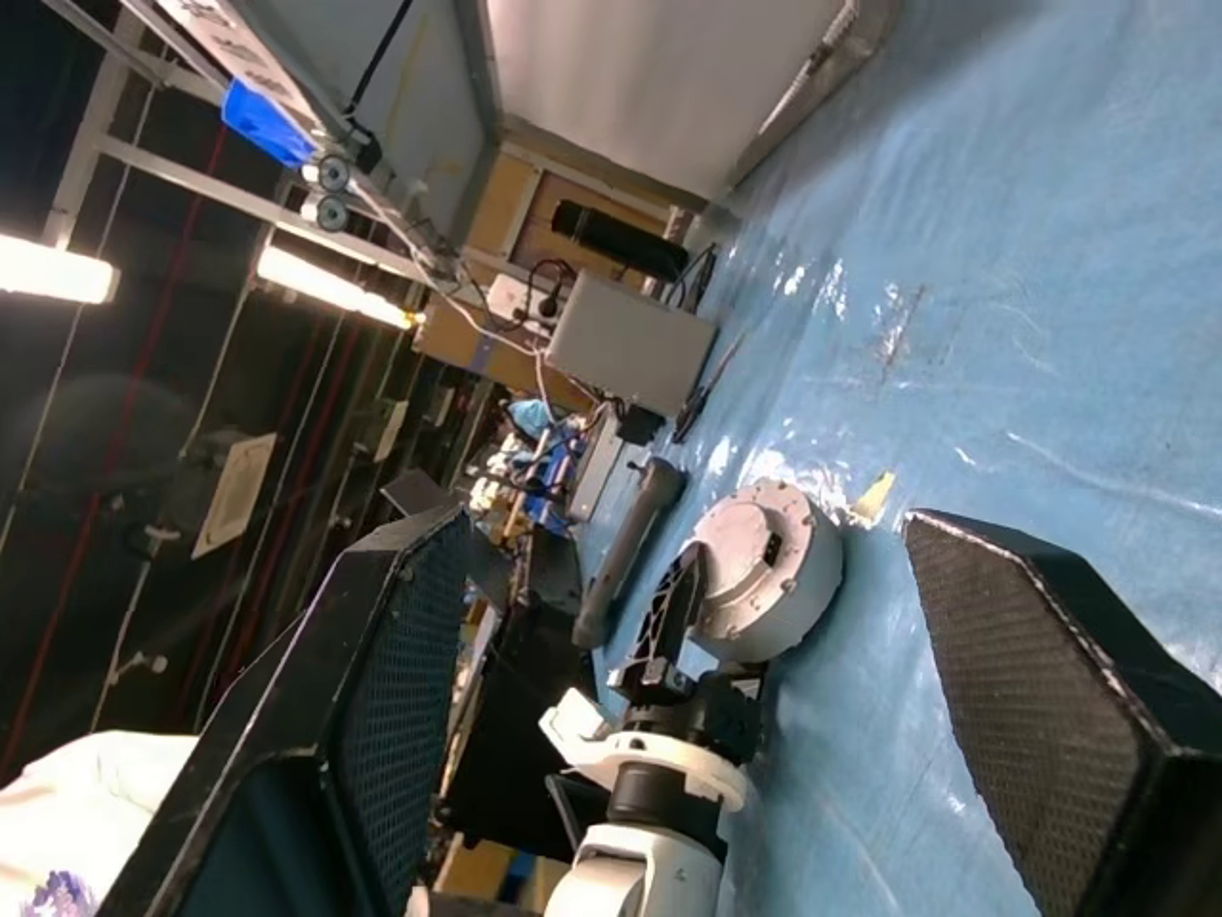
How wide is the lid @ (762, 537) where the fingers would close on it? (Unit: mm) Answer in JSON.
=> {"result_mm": 86}
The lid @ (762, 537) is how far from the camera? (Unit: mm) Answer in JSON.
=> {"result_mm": 335}
